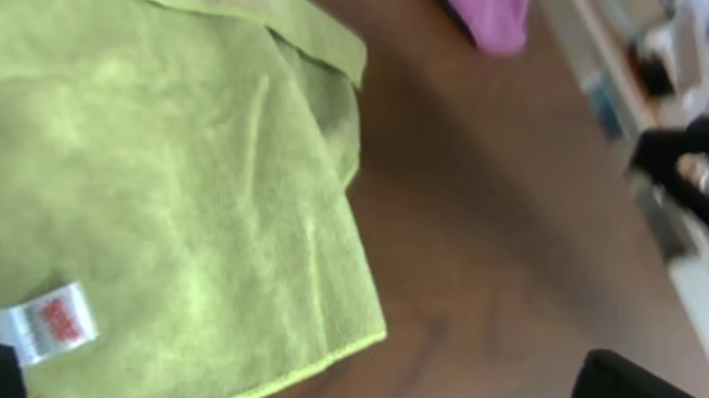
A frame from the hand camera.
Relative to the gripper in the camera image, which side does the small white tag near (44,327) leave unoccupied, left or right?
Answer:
right
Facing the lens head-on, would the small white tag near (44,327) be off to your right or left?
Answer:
right
